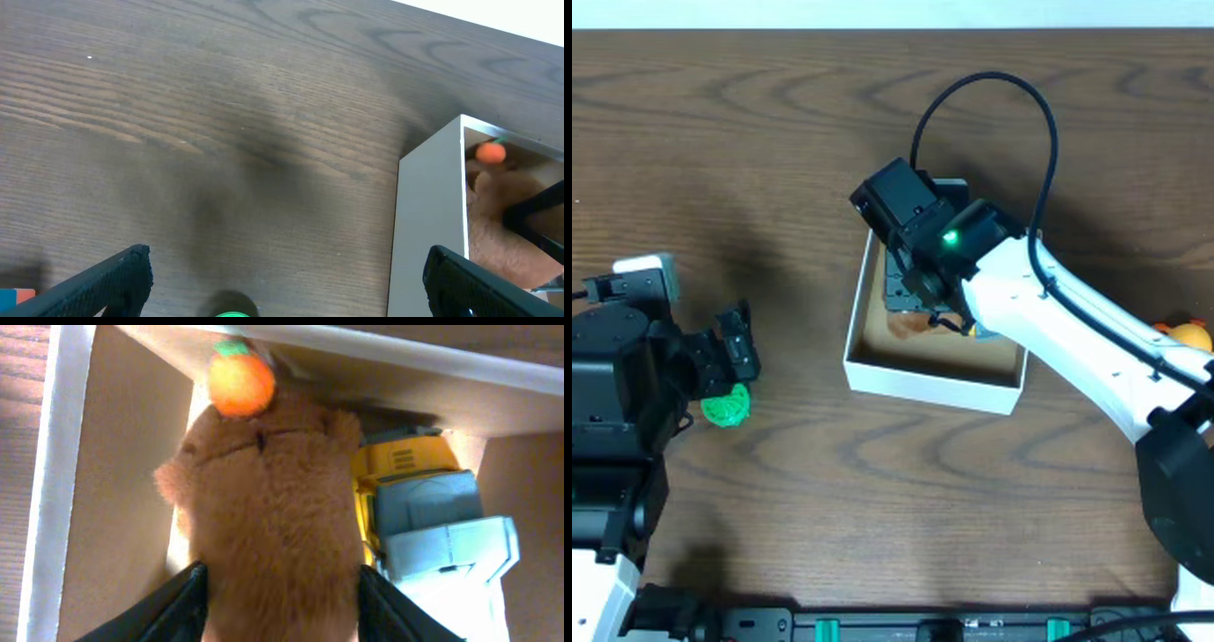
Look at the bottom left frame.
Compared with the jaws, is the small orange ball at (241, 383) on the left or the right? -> left
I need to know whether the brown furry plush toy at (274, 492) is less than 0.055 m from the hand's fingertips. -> yep
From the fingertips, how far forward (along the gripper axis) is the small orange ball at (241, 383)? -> 0.02 m
